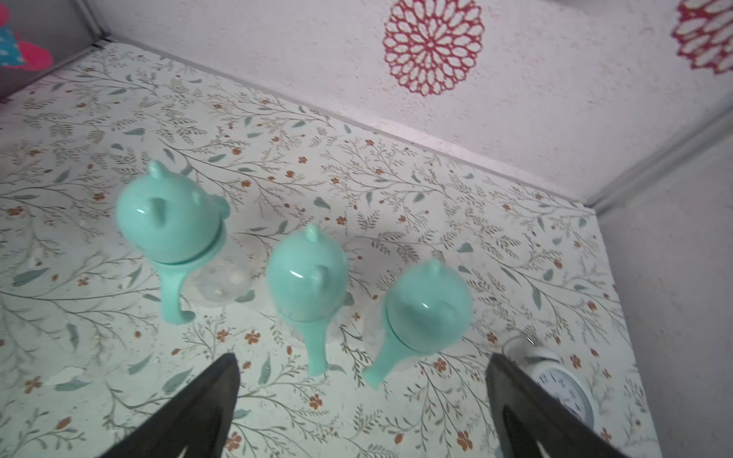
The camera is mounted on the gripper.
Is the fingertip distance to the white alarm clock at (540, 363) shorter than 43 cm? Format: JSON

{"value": true}

